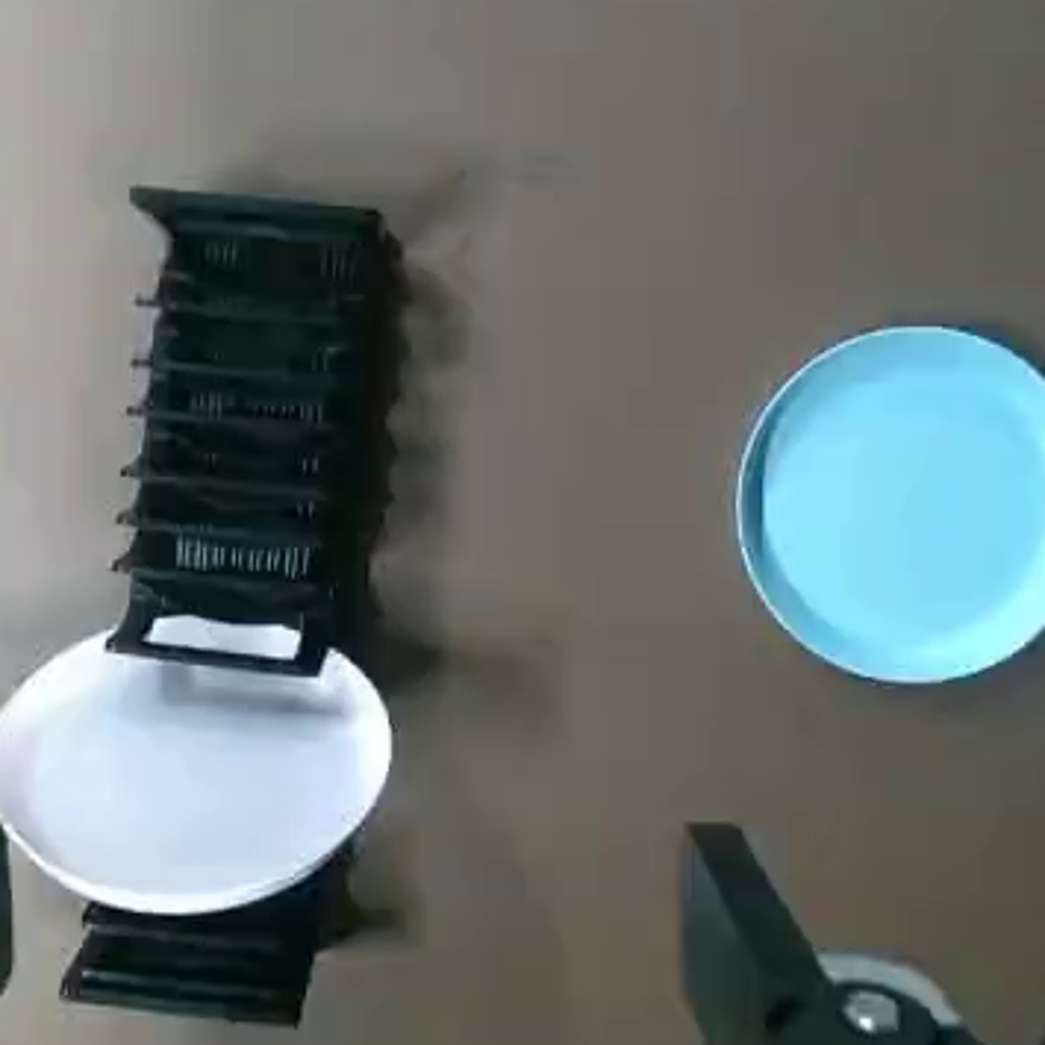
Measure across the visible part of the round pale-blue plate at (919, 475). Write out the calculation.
True size ~ 18.6 cm
Edges: (916, 328), (916, 681)
Size in the image = 681 - 328 = 353 px
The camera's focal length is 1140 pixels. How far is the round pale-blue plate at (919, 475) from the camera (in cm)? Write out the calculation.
Depth = focal length * true size / size in the image = 1140 * 18.6 / 353 = 60.1 cm
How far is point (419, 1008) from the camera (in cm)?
62.7
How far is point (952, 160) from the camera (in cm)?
60.3
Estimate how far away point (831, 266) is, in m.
0.61
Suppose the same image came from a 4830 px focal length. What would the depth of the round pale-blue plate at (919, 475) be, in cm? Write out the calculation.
Depth = focal length * true size / size in the image = 4830 * 18.6 / 353 = 254.5 cm
